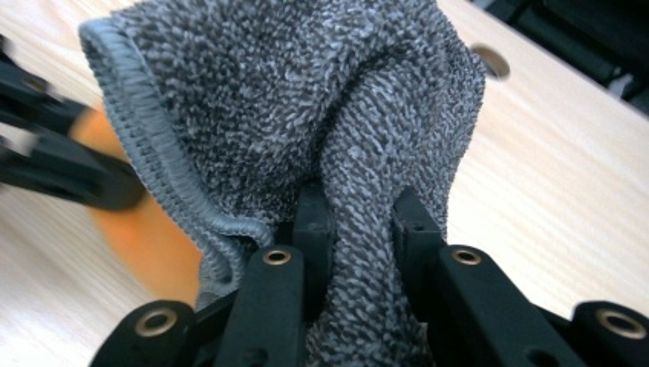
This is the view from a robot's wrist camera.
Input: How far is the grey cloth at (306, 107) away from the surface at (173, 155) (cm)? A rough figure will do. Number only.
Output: 3
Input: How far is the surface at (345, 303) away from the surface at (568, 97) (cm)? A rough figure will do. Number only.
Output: 41
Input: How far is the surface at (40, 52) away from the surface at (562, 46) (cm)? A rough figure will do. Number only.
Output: 134
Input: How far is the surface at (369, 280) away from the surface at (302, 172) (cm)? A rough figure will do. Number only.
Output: 3
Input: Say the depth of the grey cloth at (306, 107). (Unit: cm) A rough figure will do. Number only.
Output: 8
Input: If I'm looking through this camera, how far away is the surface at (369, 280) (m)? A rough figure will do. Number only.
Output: 0.07
